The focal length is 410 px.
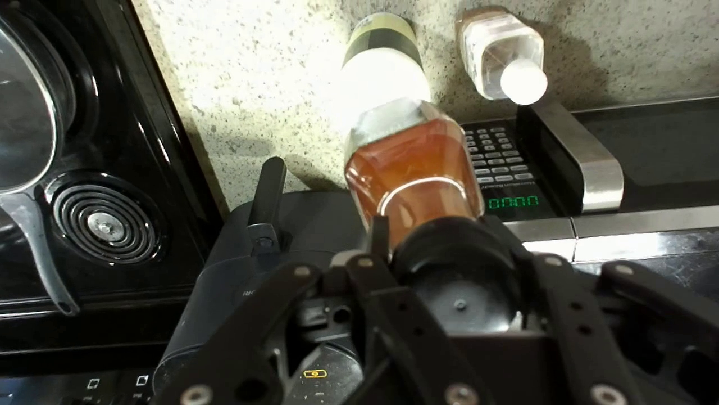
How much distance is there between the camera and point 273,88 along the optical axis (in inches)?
22.13

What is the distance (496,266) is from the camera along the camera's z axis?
0.134 metres

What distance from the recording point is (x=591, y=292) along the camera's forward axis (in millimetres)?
116

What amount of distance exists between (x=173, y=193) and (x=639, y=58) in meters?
0.657

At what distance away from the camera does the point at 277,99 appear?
22.48 inches

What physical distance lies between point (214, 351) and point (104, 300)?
759mm

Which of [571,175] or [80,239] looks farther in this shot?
[80,239]

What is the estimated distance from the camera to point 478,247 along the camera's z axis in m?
0.134

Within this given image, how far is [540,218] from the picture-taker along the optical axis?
35.6cm

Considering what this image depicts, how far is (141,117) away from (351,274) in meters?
0.515

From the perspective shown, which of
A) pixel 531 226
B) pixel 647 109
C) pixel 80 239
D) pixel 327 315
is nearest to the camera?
pixel 327 315

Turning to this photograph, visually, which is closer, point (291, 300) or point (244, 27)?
point (291, 300)

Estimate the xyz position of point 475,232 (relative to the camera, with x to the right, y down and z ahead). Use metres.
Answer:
(0.039, 0.010, 0.141)

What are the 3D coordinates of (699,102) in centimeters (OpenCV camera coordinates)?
(40.7, -12.2, 49.9)

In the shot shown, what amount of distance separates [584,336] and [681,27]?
59.1cm

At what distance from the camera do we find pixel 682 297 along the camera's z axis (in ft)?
0.358

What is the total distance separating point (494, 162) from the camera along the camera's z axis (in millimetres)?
439

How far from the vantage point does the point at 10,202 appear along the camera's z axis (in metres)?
0.526

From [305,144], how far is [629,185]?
407 millimetres

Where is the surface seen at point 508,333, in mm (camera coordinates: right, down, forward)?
(35, 31, 99)

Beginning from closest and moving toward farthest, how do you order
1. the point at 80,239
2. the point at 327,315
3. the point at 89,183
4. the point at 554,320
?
1. the point at 554,320
2. the point at 327,315
3. the point at 89,183
4. the point at 80,239

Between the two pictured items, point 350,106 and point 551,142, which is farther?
point 551,142

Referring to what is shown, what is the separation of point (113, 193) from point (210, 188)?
0.132 m
